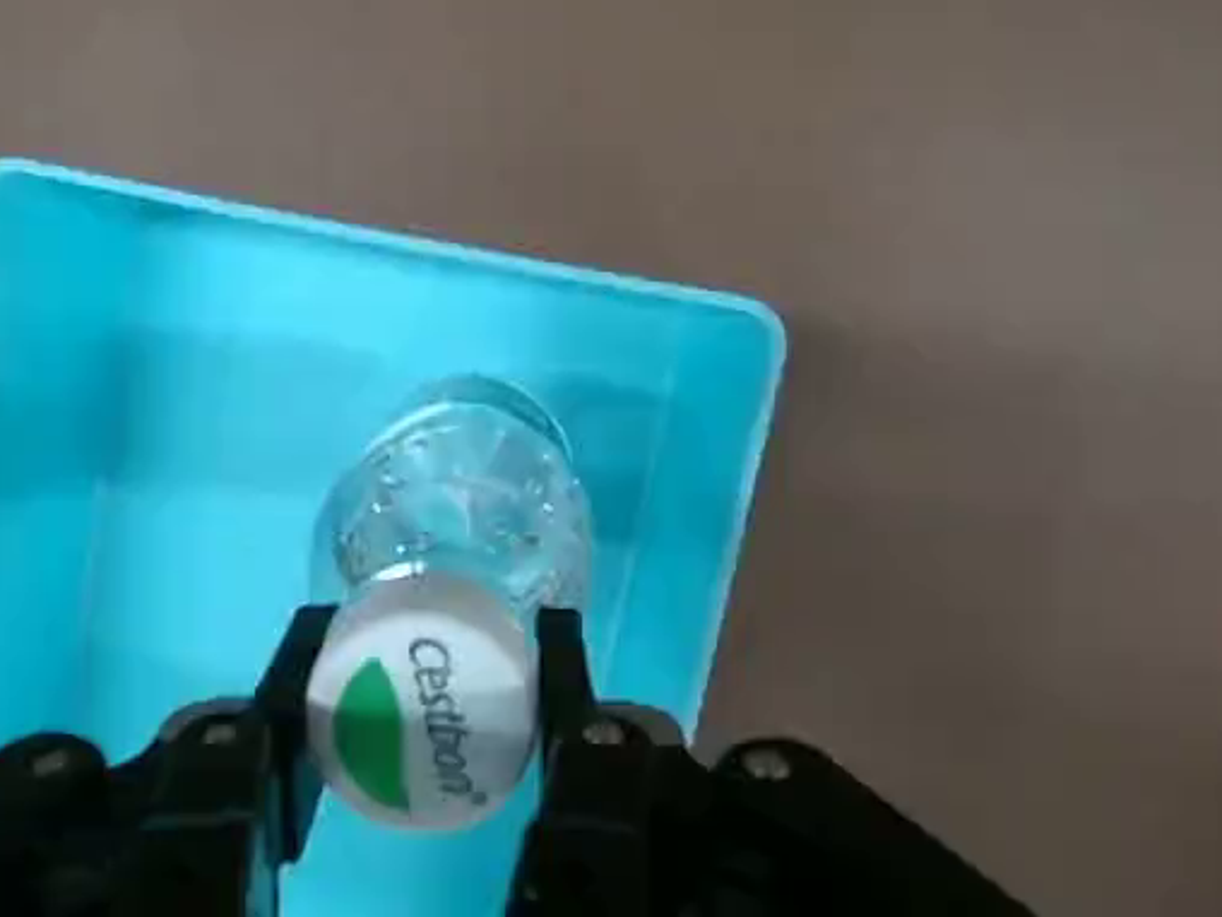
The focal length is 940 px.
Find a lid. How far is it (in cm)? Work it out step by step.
Location: (424, 670)
Edges: (422, 574), (422, 826)
Span in pixels = 826 − 574 = 252 px
Real span ≈ 3.5 cm
Distance = focal length × real span / span in pixels = 940 × 3.5 / 252 = 13.1 cm
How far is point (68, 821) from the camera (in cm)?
9.9
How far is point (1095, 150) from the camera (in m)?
0.37
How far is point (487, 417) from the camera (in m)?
0.20
